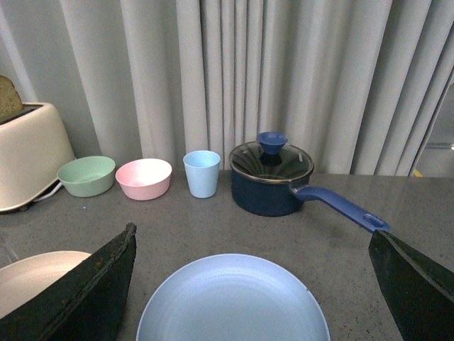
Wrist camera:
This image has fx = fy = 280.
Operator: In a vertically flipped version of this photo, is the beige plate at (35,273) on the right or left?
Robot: left
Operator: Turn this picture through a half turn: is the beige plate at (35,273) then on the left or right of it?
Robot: right
